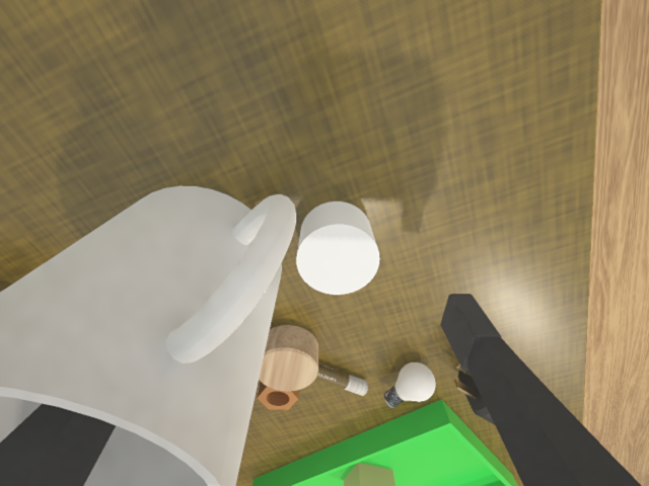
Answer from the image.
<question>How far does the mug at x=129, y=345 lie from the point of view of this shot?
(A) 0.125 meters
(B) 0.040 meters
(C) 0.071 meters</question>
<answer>C</answer>
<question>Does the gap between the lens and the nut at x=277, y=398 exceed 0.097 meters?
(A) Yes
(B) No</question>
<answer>A</answer>
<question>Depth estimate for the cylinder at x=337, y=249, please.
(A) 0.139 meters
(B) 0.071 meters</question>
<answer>A</answer>
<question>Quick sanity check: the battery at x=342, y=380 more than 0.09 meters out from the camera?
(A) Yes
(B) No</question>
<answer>A</answer>
